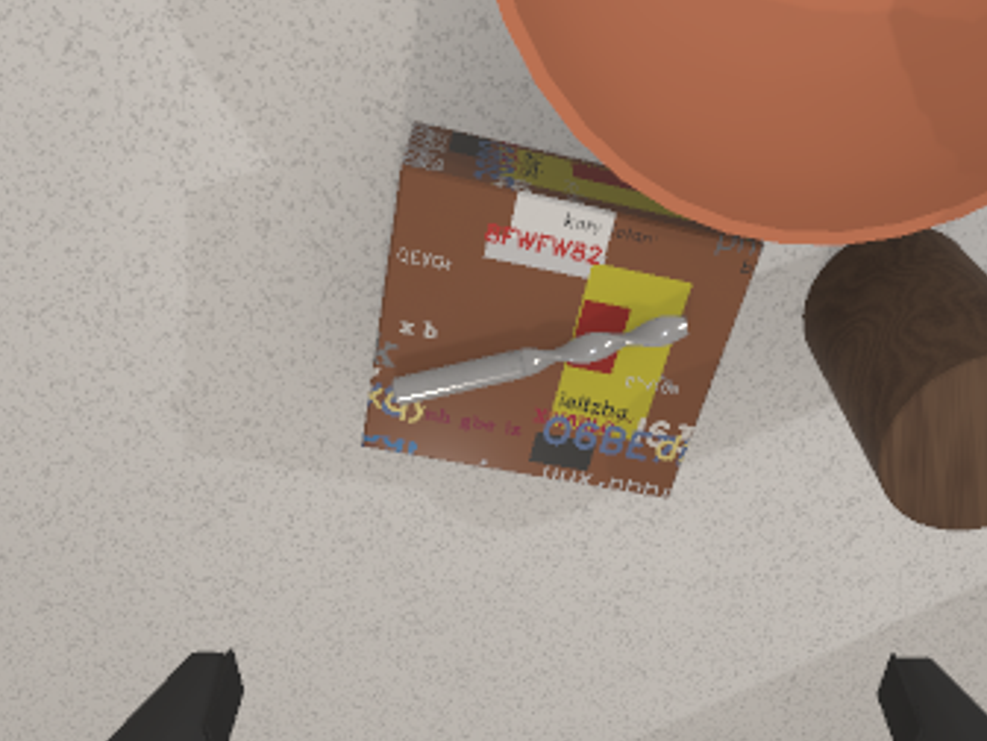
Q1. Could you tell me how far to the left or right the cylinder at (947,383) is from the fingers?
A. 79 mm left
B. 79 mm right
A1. B

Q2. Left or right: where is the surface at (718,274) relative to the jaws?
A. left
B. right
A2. B

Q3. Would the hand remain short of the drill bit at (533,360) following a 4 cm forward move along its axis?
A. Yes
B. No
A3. A

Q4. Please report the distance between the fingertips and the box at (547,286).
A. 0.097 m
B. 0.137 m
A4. A

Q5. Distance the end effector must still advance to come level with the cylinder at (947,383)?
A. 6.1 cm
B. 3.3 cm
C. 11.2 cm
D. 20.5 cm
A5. A

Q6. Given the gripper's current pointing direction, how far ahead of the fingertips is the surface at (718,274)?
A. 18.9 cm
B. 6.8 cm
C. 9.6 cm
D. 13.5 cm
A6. C

